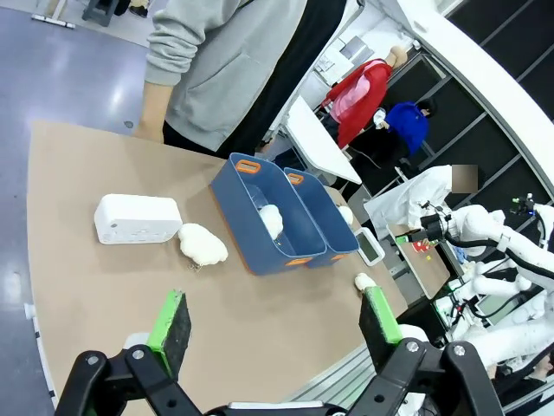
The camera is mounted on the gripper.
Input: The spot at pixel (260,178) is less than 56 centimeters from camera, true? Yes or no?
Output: no
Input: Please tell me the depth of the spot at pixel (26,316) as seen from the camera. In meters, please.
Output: around 0.888 meters
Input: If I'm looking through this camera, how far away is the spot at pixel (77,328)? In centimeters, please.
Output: around 33.1 centimeters
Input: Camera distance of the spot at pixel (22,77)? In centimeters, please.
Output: around 139.3 centimeters
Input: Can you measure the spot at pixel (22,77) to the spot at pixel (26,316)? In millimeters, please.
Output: around 1519 millimeters
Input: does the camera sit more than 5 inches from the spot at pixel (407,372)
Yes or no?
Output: no
